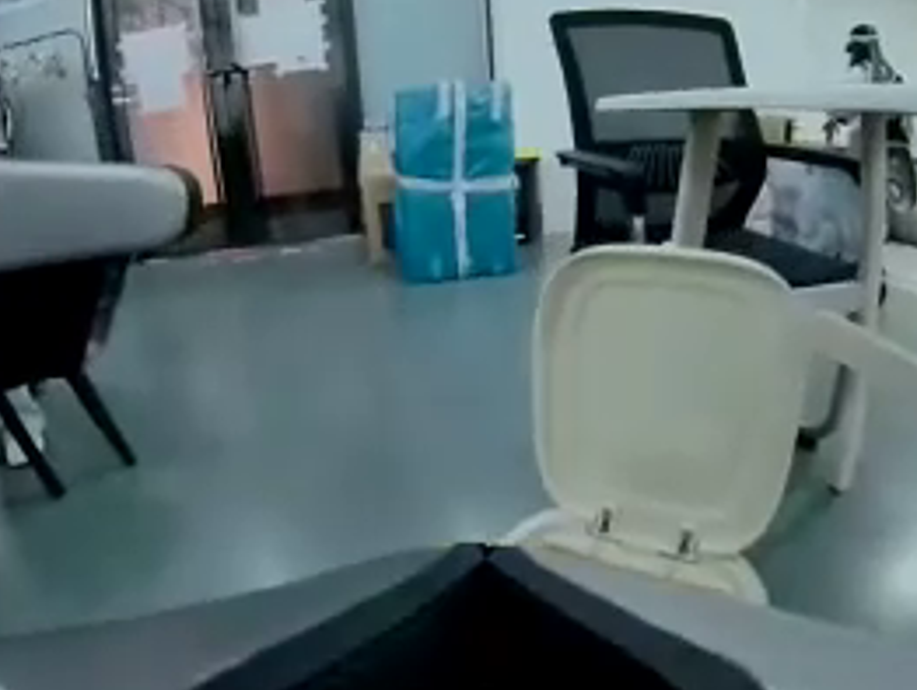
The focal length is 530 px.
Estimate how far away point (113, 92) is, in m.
2.971
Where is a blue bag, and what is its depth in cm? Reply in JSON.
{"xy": [453, 131], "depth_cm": 225.8}
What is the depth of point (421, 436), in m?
1.331
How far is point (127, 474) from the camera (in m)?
1.141
